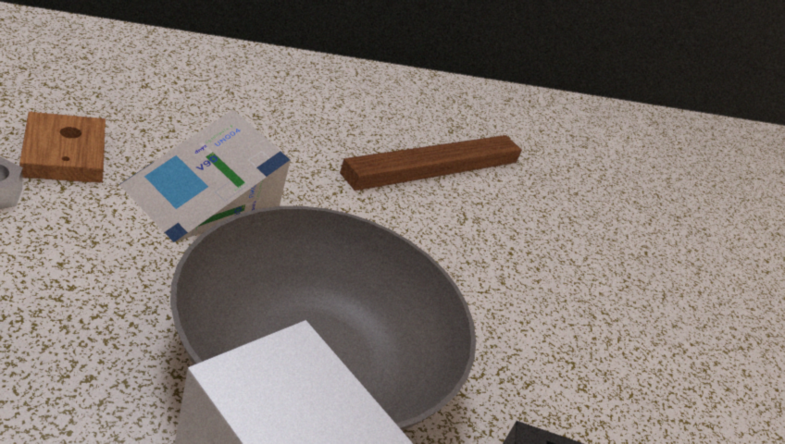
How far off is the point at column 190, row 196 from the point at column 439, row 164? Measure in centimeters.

21 cm

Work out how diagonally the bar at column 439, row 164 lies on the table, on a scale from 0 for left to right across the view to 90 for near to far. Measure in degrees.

34 deg

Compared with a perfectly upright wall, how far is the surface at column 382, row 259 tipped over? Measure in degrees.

31 deg

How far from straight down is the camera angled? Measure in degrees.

54 deg

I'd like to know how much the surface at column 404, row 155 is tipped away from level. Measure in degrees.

0 deg

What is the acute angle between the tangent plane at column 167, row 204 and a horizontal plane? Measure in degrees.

25 deg

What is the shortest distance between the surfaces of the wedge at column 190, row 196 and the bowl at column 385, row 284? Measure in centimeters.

5 cm

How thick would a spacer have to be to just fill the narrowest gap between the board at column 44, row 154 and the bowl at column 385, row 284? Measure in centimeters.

12 cm

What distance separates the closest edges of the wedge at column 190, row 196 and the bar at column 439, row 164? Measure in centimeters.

7 cm

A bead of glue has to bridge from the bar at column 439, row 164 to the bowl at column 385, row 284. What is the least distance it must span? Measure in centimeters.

10 cm

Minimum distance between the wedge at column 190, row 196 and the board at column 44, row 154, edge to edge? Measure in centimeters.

1 cm

